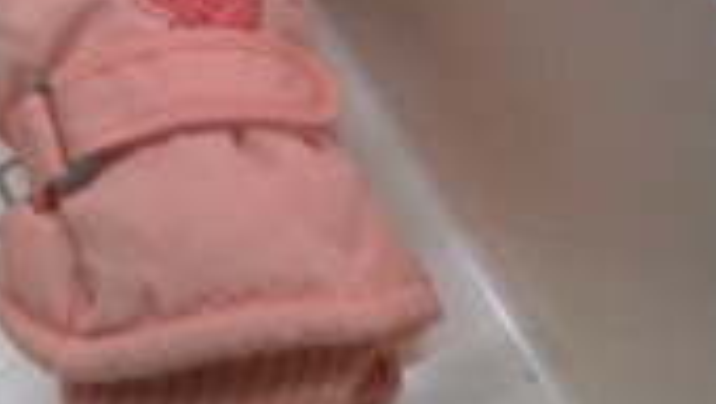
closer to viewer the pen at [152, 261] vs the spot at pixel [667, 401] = Pen not visible.
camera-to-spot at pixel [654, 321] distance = 21 centimetres.
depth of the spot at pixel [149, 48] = 18 centimetres.
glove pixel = [145, 69]
